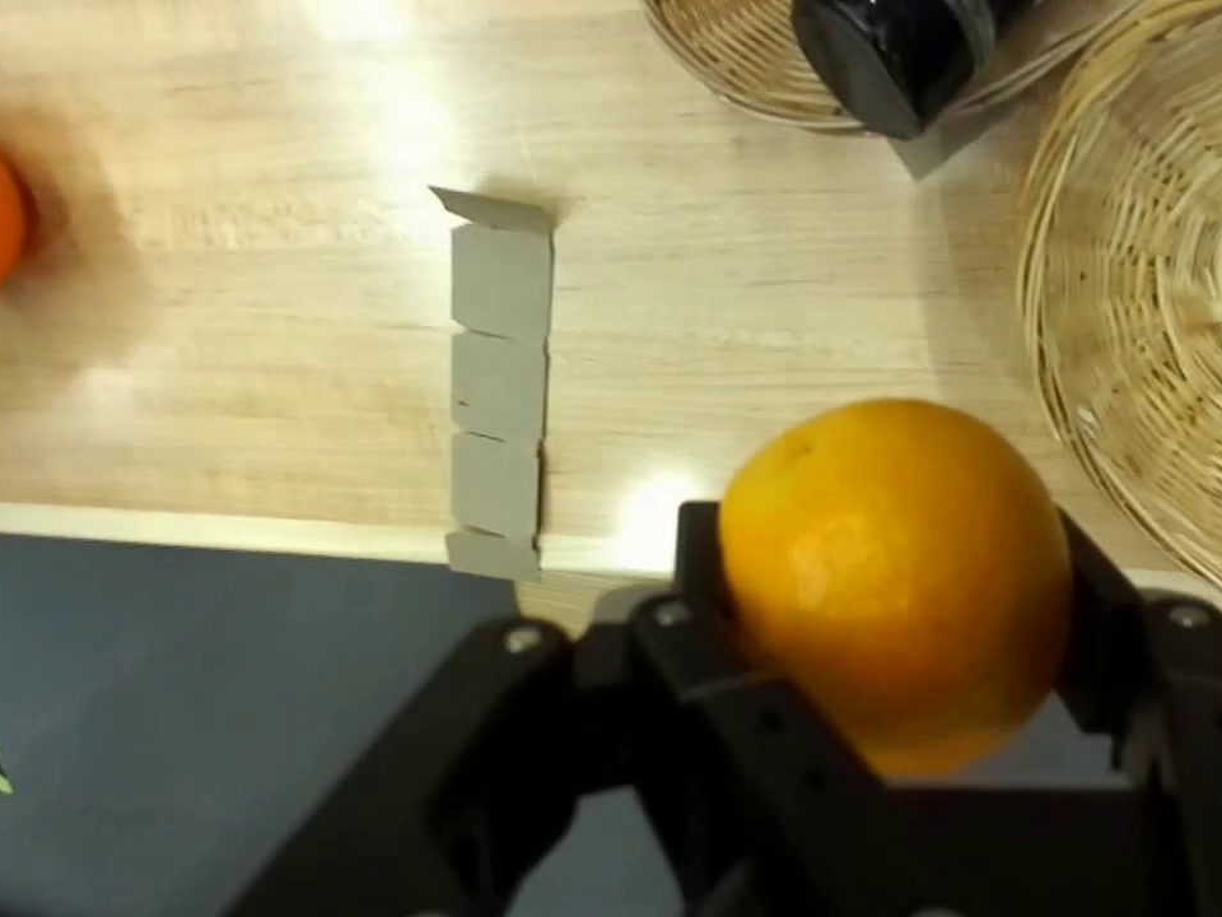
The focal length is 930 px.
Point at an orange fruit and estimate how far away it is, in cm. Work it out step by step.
Location: (892, 536)
Edges: (767, 445), (1043, 698)
Size in the image = √((1043 − 767)² + (698 − 445)²) = 374 px
Physical size ≈ 5.4 cm
Depth = focal length × physical size ÷ size in the image = 930 × 5.4 ÷ 374 = 13.4 cm
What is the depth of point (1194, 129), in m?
0.291
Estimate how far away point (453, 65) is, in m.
0.359
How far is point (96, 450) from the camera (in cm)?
48.0
